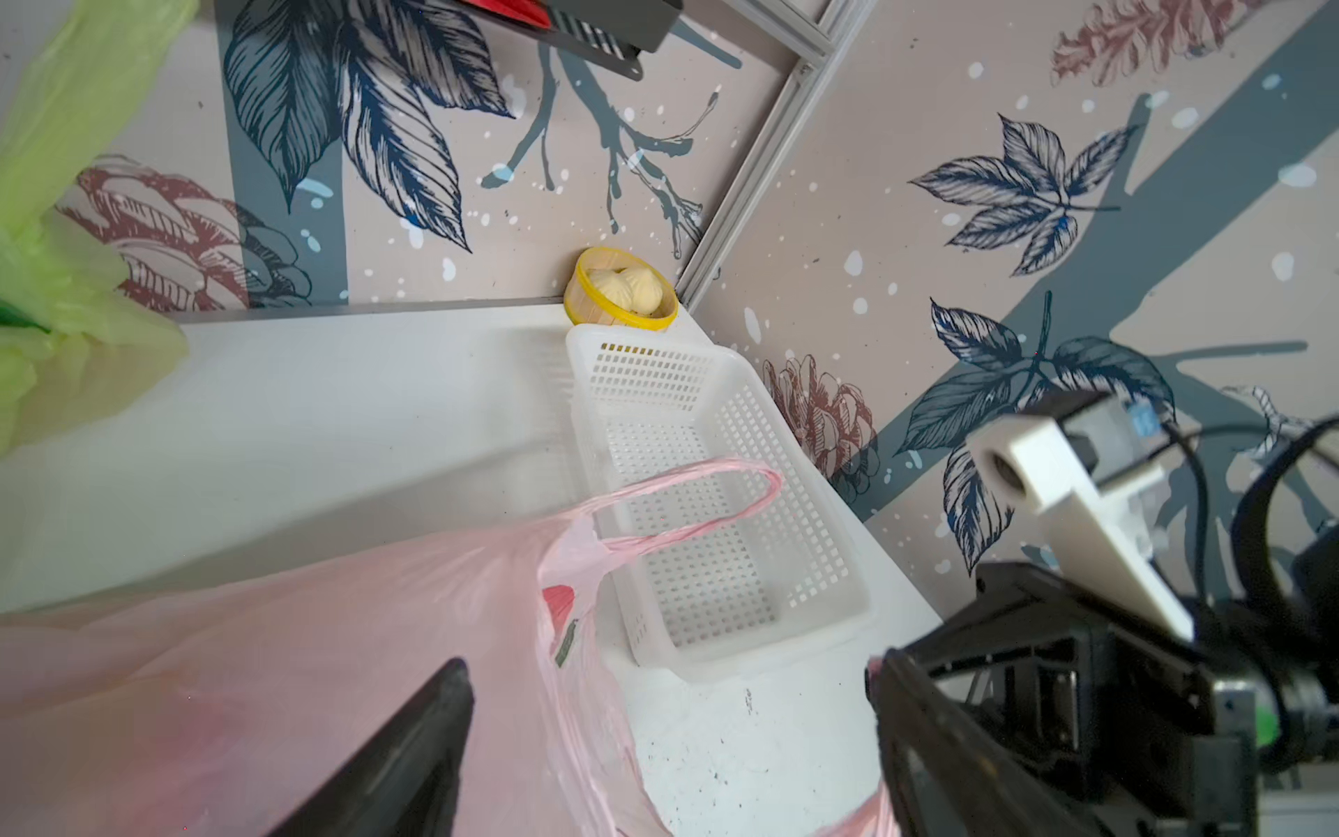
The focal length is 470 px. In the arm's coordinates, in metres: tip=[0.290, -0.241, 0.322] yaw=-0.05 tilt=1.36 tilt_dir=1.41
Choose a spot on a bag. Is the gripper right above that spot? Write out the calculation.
Bag: at (118, 350)
Where the gripper would land: below the image
Offset right in the image: about -0.245 m
Offset up in the image: about 0.172 m
Image right, in the arm's axes = (cos(yaw), sin(yaw)) = (cos(-0.05), sin(-0.05)) = (0.999, -0.050)
Image up, in the arm's axes = (-sin(yaw), cos(yaw)) = (0.050, 0.999)
Move = offset right * image right + offset up * image up = -0.245 * (0.999, -0.050) + 0.172 * (0.050, 0.999) = (-0.236, 0.184) m
Goal = tip + move = (0.290, -0.241) + (-0.236, 0.184) = (0.054, -0.057) m
Length of the move = sqrt((-0.236)^2 + 0.184^2) = 0.299 m
Lined up (within 0.02 m)? 0.299 >= 0.02, so no
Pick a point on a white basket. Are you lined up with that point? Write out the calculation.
White basket: at (741, 600)
Where the gripper would land: below the image
Offset right in the image: about 0.244 m
Offset up in the image: about 0.220 m
Image right, in the arm's axes = (cos(yaw), sin(yaw)) = (cos(-0.05), sin(-0.05)) = (0.999, -0.050)
Image up, in the arm's axes = (-sin(yaw), cos(yaw)) = (0.050, 0.999)
Move = offset right * image right + offset up * image up = 0.244 * (0.999, -0.050) + 0.220 * (0.050, 0.999) = (0.255, 0.208) m
Goal = tip + move = (0.290, -0.241) + (0.255, 0.208) = (0.545, -0.033) m
Length of the move = sqrt(0.255^2 + 0.208^2) = 0.329 m
Lined up (within 0.02 m)? 0.329 >= 0.02, so no
